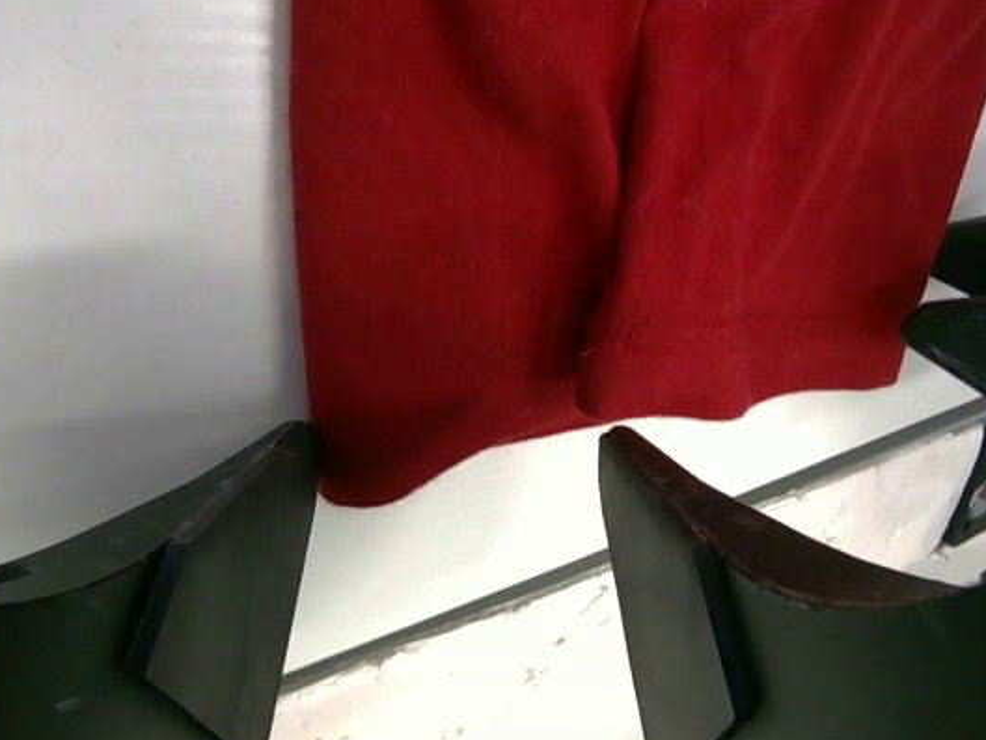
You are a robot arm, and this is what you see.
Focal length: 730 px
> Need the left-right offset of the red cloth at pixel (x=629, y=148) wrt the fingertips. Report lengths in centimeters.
right by 3.6
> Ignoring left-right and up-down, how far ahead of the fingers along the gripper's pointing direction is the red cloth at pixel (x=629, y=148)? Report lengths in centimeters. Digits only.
4.9
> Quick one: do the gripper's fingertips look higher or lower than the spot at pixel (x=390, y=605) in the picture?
higher
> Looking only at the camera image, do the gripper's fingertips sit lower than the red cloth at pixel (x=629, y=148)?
yes
